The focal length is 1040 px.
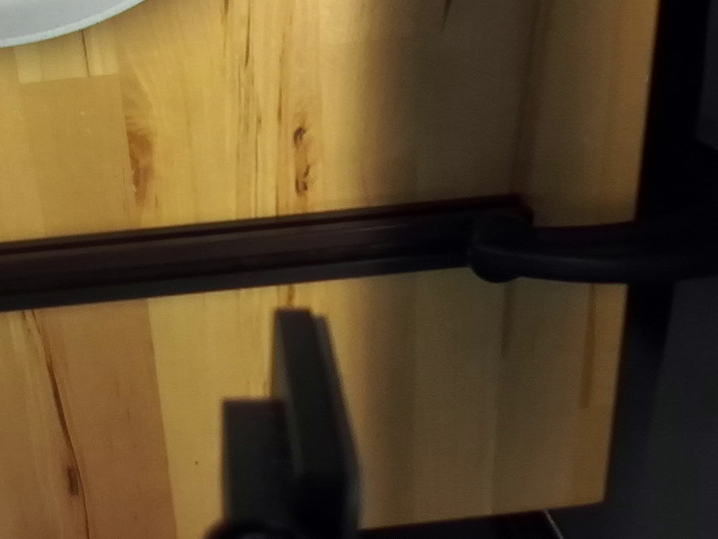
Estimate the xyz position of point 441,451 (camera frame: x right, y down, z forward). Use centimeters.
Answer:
(3.5, 7.9, 45.5)

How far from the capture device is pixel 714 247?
379mm

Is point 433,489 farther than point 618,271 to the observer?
Yes

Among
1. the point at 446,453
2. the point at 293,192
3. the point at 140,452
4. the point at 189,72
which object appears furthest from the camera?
the point at 446,453

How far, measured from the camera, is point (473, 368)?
0.441m

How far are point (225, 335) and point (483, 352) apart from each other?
4.22 inches

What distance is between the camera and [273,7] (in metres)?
0.366

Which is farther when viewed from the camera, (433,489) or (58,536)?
(433,489)

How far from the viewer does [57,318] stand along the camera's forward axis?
390 mm

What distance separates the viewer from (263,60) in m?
0.373

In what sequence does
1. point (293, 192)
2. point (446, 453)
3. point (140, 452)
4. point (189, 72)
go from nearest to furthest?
point (189, 72) → point (293, 192) → point (140, 452) → point (446, 453)

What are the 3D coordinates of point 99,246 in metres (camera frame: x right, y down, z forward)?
(-0.096, -0.009, 0.382)

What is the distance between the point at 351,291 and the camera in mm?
414

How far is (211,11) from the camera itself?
362 millimetres

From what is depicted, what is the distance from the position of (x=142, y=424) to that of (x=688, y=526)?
11.18 inches

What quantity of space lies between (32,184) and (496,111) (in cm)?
17.1

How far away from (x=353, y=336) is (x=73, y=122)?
0.455 ft

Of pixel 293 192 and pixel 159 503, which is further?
pixel 159 503

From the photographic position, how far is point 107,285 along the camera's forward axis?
1.241ft

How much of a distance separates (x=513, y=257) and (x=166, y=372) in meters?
0.140

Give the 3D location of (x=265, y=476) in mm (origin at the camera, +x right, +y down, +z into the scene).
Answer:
(-11, 24, 119)

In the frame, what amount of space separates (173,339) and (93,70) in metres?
0.108

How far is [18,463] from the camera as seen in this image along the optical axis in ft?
1.355
